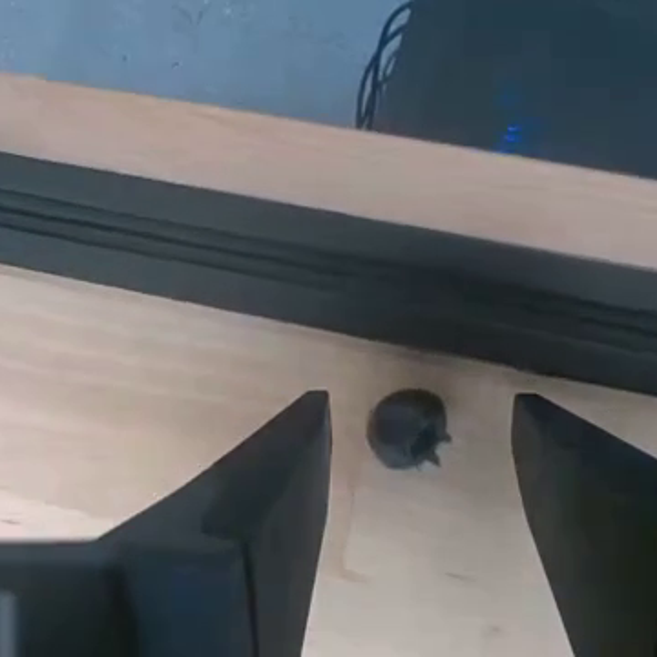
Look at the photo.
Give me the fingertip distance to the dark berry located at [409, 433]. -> Approximately 0.4 cm.
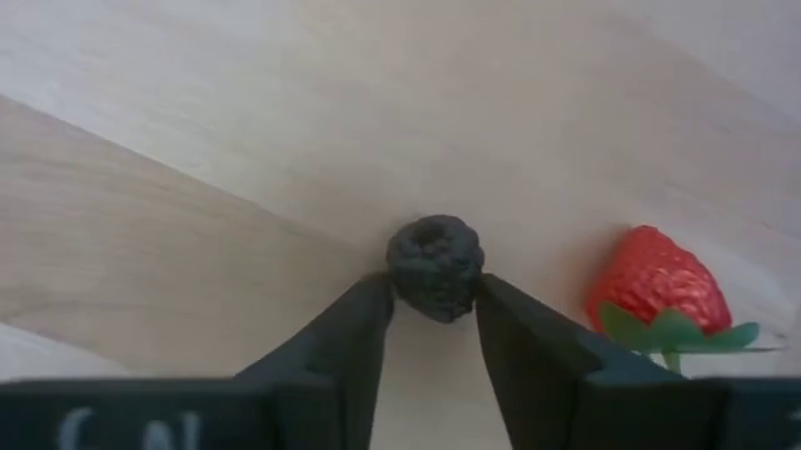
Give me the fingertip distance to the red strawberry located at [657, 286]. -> Approximately 5.3 cm.
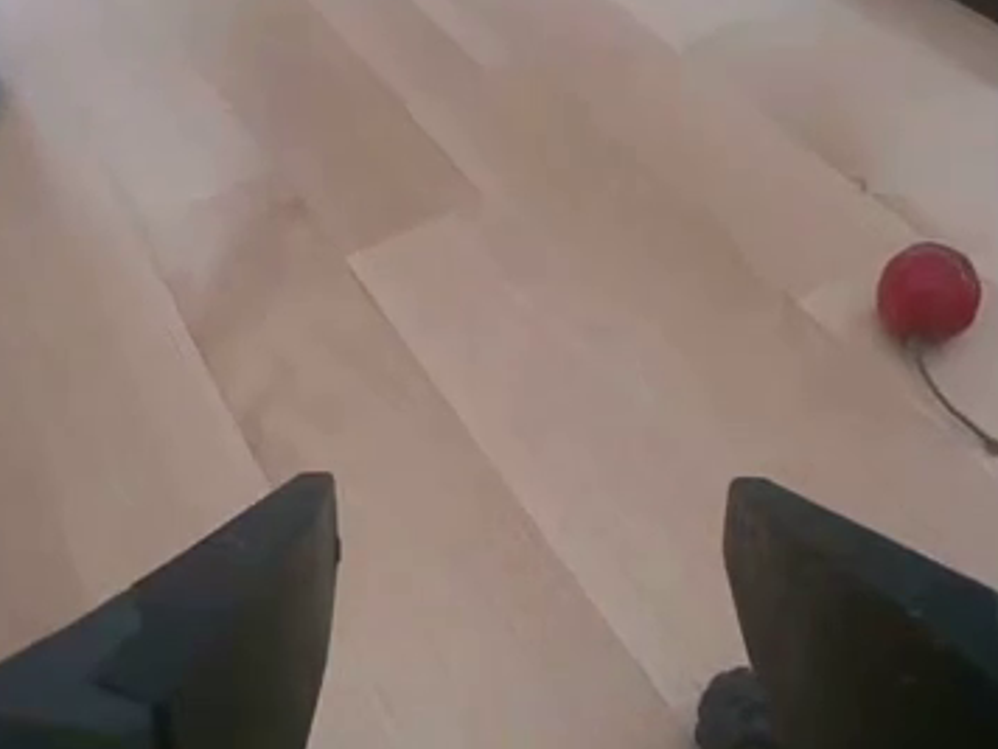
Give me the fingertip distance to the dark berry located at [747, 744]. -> Approximately 7.4 cm.
